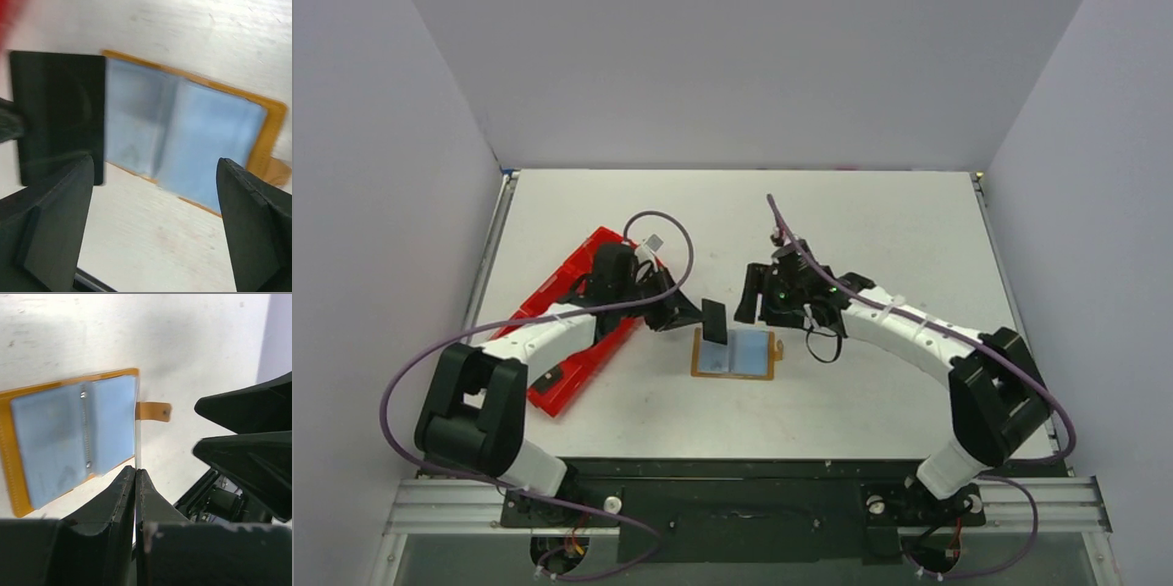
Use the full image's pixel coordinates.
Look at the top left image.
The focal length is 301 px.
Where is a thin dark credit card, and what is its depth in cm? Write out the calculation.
Position in the image: (59, 116)
Edge pixels: (25, 118), (104, 118)
Size in pixels = 104 - 25 = 79 px
True size: about 4.5 cm
Distance from the camera = focal length * true size / size in pixels = 301 * 4.5 / 79 = 17.1 cm
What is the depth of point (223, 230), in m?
0.255
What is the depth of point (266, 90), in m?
0.212
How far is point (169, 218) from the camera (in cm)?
27.7
